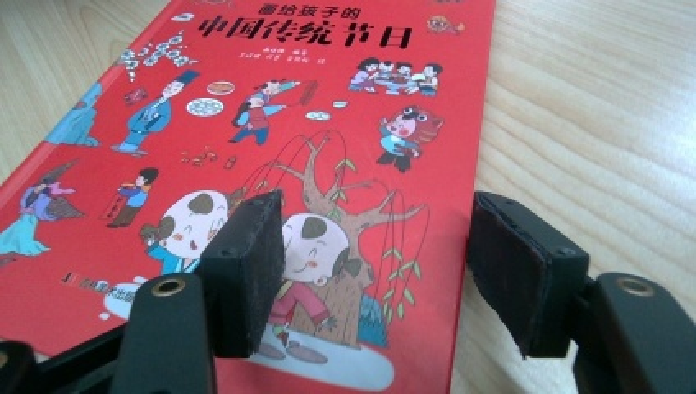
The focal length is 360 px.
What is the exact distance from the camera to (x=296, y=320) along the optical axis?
0.098 meters

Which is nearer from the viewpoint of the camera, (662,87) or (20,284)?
(20,284)

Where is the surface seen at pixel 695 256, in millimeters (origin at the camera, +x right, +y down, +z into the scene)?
(103, 18, 105)

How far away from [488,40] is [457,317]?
0.401 ft

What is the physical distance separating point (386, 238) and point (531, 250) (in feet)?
0.155

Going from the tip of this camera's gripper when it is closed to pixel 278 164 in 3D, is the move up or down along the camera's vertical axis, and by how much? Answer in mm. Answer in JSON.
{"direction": "up", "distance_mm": 18}

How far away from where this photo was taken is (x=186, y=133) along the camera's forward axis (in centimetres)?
14.3

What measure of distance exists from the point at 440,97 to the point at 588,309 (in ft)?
0.284

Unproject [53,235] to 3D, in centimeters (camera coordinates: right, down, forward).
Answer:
(-10.3, 1.4, 12.4)

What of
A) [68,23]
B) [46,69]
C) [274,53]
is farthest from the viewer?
[68,23]

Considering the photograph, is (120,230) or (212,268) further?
(120,230)

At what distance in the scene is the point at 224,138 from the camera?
13.9cm

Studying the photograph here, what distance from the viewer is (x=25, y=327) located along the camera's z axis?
0.303 feet

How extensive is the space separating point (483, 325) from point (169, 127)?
0.449ft

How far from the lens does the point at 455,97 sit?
127mm

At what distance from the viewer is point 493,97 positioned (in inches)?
5.84

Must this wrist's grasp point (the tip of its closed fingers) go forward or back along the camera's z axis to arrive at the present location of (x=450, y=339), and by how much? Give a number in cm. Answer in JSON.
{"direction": "back", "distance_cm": 3.3}

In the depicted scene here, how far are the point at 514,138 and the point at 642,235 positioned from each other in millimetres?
51

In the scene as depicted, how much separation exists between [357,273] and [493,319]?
41mm

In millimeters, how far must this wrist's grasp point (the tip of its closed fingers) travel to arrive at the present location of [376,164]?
21

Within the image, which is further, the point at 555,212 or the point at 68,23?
the point at 68,23

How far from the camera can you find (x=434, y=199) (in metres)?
0.099

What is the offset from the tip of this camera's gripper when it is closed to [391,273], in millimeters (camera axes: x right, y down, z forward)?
(4, 15, -12)

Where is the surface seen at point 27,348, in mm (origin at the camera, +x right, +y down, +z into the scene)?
(-47, 23, 53)

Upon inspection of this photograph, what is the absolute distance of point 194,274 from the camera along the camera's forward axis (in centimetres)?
6.5

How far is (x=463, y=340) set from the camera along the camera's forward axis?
101mm

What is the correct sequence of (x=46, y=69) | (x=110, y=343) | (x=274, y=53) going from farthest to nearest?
(x=46, y=69)
(x=274, y=53)
(x=110, y=343)
